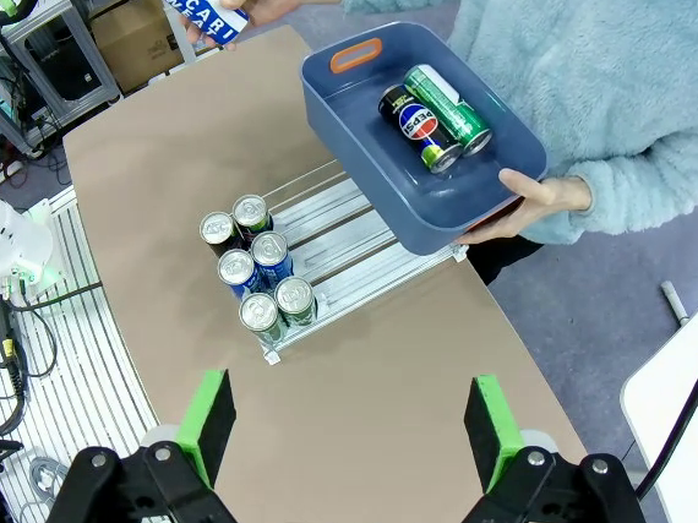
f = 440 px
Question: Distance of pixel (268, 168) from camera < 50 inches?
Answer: yes

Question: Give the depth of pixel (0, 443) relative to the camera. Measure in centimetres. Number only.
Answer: 62.5

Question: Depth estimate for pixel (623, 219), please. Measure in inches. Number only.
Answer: 19.9

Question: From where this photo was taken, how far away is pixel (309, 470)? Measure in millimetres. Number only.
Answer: 641

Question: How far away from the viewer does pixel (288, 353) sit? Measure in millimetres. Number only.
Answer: 701

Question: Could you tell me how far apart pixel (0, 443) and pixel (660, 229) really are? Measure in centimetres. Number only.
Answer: 260.9

